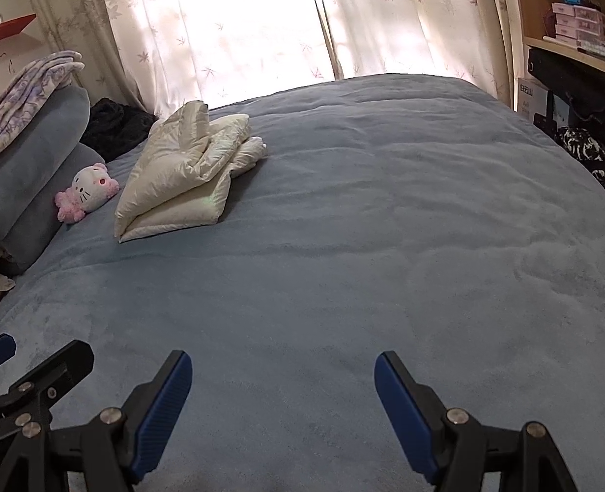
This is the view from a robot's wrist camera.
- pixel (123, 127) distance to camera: 47.0 inches.
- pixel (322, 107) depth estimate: 35.9 inches.
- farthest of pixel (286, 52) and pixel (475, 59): Pixel (286, 52).
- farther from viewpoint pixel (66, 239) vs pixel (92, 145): Pixel (92, 145).
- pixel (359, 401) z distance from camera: 9.4 inches.
